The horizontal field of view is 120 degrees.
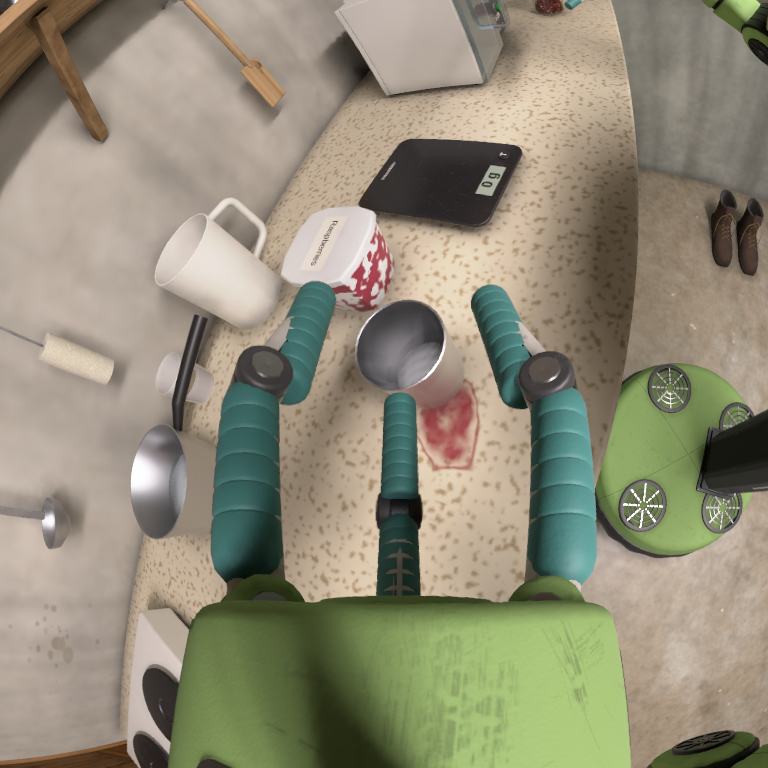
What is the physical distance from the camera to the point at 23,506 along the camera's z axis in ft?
1.16

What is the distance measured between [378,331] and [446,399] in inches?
3.92

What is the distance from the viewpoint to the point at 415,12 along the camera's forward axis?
40.1 cm

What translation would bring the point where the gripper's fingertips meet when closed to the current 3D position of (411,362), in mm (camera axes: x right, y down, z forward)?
(25, -14, 291)

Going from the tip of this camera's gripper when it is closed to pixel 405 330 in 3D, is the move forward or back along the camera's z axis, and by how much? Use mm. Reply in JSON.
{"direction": "forward", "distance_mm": 261}

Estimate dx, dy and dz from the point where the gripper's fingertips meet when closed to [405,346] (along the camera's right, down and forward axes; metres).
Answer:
(0.018, -0.032, 0.285)

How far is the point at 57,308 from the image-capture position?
14.58 inches

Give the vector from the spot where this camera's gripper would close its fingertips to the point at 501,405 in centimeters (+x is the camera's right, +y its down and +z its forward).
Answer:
(11.4, 3.2, 23.4)

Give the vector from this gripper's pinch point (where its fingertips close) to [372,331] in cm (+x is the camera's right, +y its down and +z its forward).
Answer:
(-1.8, -4.2, 23.6)

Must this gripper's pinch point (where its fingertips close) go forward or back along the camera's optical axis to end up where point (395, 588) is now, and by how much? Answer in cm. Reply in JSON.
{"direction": "back", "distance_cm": 3.2}

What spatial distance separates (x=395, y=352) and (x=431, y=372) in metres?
0.11

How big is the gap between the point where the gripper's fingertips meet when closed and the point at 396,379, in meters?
0.29

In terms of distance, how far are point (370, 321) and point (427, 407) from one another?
110 mm

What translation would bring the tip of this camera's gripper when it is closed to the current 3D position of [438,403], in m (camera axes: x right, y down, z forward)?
(0.050, 0.031, 0.251)

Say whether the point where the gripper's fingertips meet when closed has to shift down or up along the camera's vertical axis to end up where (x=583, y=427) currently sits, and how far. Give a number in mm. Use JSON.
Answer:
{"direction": "down", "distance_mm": 20}

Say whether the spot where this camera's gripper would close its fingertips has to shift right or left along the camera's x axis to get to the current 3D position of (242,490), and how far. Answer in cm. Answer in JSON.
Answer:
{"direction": "left", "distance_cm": 3.2}

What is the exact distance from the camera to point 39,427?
37.4 cm

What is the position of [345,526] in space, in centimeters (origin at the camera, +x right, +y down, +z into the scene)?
(-4.4, 16.3, 39.7)

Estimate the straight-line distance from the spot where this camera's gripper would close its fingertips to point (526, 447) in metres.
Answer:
0.26

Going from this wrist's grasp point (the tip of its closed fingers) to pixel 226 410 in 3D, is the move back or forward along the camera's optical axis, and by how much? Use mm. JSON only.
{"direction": "back", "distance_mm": 55}
